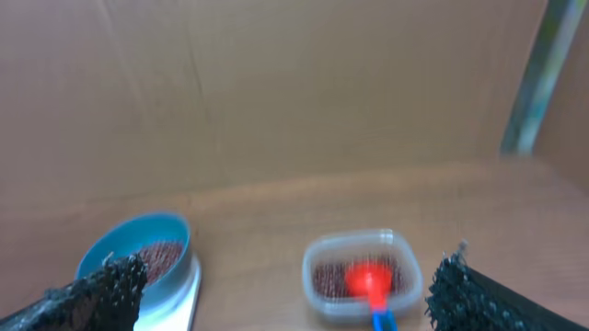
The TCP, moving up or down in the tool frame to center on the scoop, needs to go twenty-five centimetres down.
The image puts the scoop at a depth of forty-two centimetres.
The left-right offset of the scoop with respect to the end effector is eleven centimetres right.
